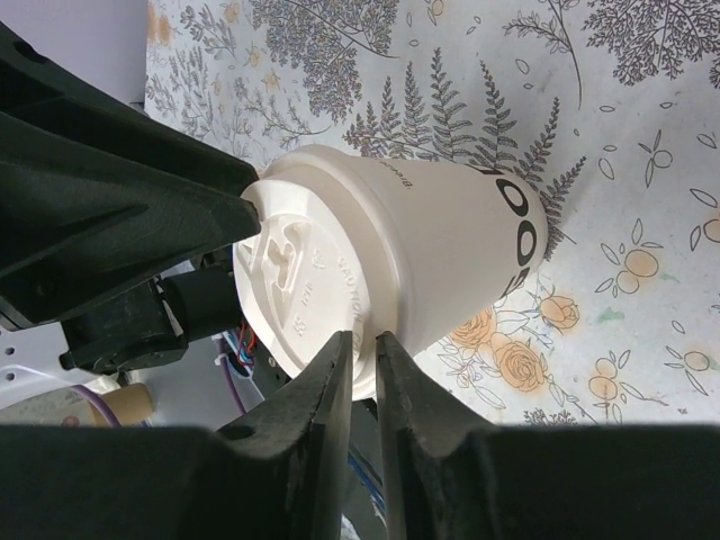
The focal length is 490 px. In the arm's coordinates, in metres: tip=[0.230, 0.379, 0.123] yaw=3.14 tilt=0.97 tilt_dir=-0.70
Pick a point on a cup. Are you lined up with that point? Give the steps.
Cup: pixel (399, 241)
Going straight down, the gripper lands at: (467, 295)
Gap right in the image ≈ 0.004 m
Gap up in the image ≈ 0.029 m
Image right, in the arm's axes = (cos(yaw), sin(yaw)) = (cos(3.14), sin(3.14)) = (-1.000, 0.002)
Image up, in the arm's axes = (-sin(yaw), cos(yaw)) = (-0.002, -1.000)
Move = gap right × image right + gap up × image up = 0.004 × (-1.000, 0.002) + 0.029 × (-0.002, -1.000) = (-0.004, -0.029) m
Target = tip + move = (0.230, 0.379) + (-0.004, -0.029) = (0.226, 0.350) m
Distance to move = √((-0.004)² + (-0.029)²) = 0.029 m
Lined up (within 0.02 m)? 0.029 ≥ 0.02, so no
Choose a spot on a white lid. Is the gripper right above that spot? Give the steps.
White lid: pixel (297, 269)
Going straight down, the gripper lands at: (467, 295)
Gap right in the image ≈ -0.033 m
Gap up in the image ≈ 0.014 m
Image right, in the arm's axes = (cos(yaw), sin(yaw)) = (cos(3.14), sin(3.14)) = (-1.000, 0.002)
Image up, in the arm's axes = (-sin(yaw), cos(yaw)) = (-0.002, -1.000)
Move = gap right × image right + gap up × image up = -0.033 × (-1.000, 0.002) + 0.014 × (-0.002, -1.000) = (0.033, -0.014) m
Target = tip + move = (0.230, 0.379) + (0.033, -0.014) = (0.263, 0.365) m
Distance to move = √(0.033² + (-0.014)²) = 0.036 m
Lined up (within 0.02 m)? 0.036 ≥ 0.02, so no
